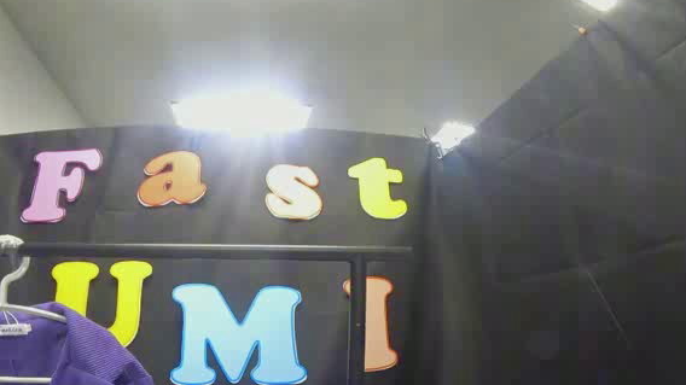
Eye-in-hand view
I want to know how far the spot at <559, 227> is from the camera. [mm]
801 mm

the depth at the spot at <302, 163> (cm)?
130.8 cm

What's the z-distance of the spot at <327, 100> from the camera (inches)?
121.6 in

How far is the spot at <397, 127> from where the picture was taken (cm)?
345.2 cm

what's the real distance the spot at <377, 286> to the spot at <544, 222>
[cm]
51.3 cm

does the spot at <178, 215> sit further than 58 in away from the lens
No

